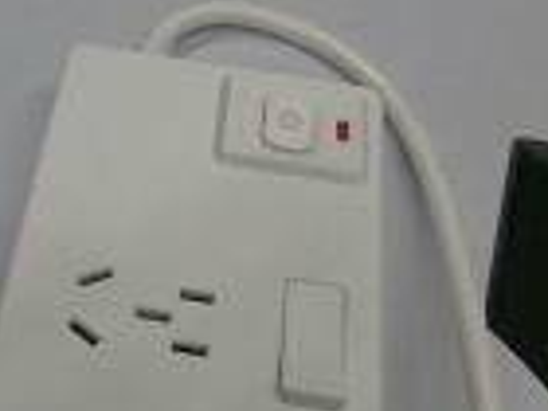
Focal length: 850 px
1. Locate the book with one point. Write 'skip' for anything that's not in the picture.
skip
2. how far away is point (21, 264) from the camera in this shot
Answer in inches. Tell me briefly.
I'd estimate 7.5 inches.
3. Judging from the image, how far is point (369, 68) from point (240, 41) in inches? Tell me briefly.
The distance is about 1.6 inches.
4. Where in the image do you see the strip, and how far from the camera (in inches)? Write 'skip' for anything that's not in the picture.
(185, 377), 7.2 inches
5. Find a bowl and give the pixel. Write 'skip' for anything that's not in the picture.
skip
